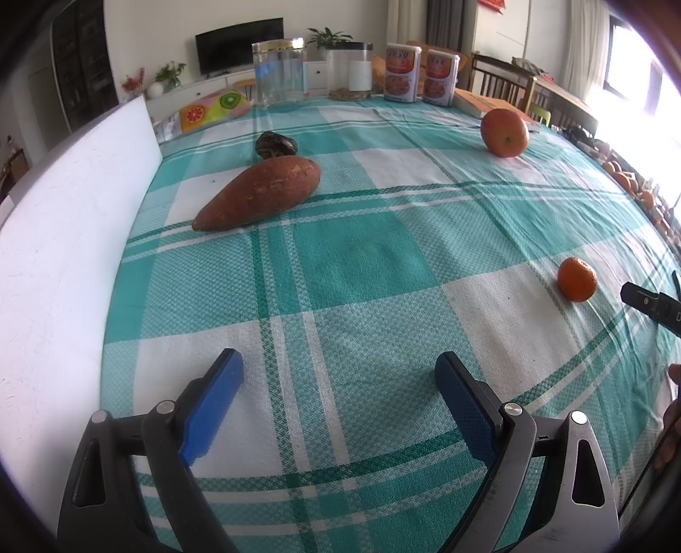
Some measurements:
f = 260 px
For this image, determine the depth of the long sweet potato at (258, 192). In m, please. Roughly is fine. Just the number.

0.15

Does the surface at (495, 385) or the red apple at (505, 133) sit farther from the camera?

red apple at (505, 133)

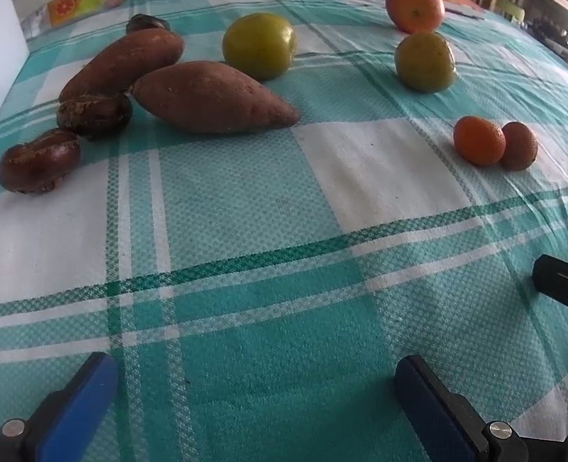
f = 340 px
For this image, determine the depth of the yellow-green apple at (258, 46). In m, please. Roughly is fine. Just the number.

0.19

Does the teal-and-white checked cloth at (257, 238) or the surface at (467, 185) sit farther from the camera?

surface at (467, 185)

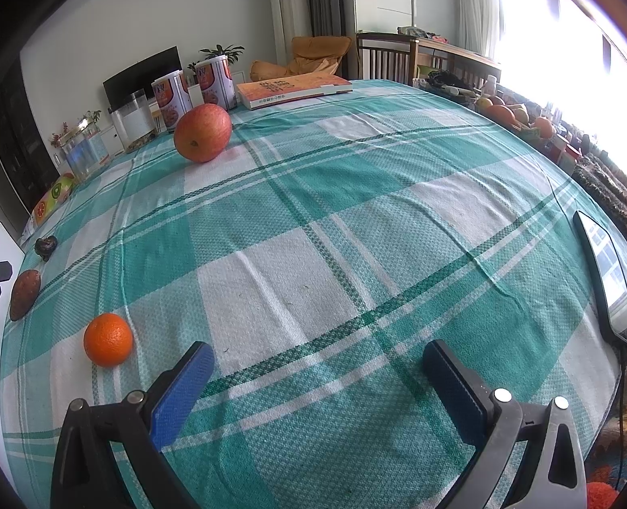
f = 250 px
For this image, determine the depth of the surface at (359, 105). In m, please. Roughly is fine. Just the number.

0.34

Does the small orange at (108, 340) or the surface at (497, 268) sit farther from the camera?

surface at (497, 268)

